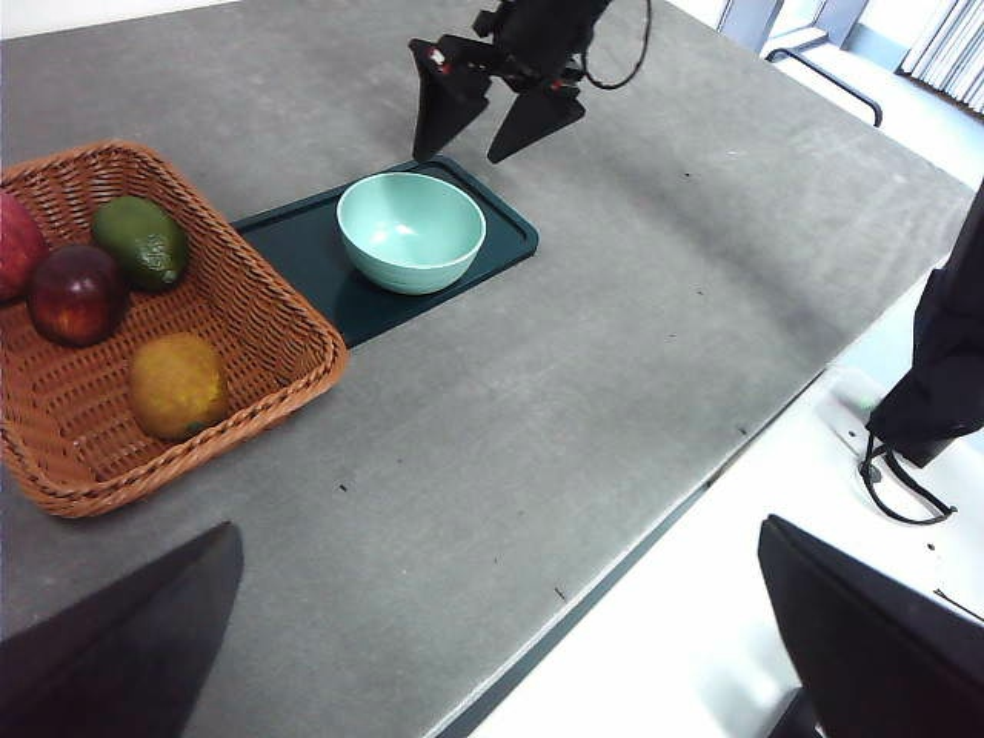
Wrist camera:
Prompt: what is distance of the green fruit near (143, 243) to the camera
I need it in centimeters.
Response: Approx. 49.0cm.

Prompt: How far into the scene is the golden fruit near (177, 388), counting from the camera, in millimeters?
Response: Approx. 426mm.

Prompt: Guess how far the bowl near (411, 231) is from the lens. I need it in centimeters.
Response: Approx. 63.0cm.

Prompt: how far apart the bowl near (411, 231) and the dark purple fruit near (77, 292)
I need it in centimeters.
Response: Approx. 27.2cm.

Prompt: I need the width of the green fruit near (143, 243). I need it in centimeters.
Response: Approx. 4.9cm.

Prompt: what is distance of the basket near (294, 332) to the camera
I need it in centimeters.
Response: Approx. 47.7cm.

